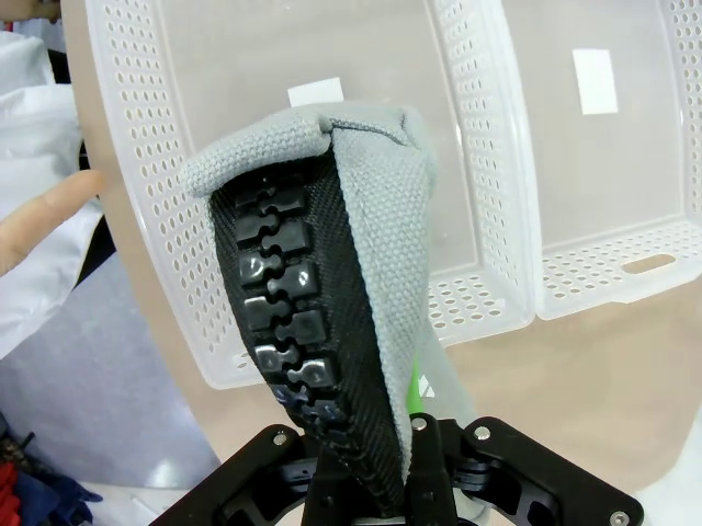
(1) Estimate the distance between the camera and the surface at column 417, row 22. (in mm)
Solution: 227 millimeters
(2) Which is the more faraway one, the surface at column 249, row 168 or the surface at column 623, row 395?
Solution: the surface at column 623, row 395
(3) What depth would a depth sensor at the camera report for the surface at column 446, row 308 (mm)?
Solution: 253 millimeters
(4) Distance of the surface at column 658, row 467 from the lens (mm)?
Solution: 409 millimeters
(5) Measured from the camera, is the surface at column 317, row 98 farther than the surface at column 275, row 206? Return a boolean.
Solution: true
